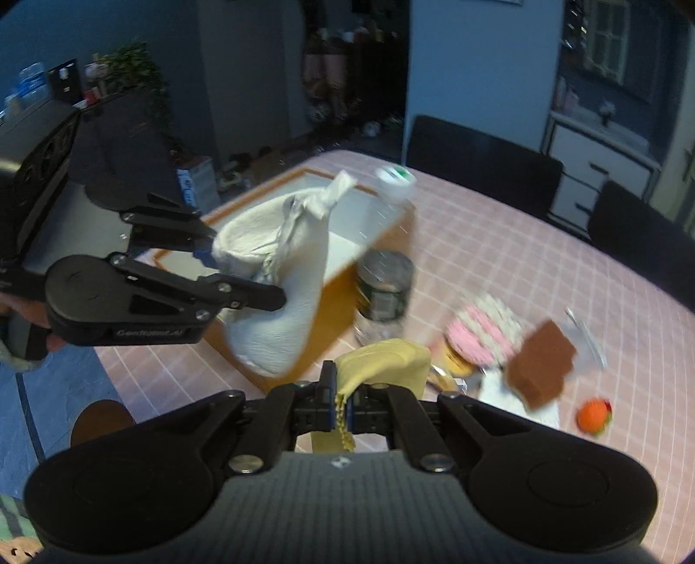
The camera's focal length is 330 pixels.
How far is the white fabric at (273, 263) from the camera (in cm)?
20.7
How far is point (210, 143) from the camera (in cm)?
206.3
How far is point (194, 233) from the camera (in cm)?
19.4
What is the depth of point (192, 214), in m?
0.20
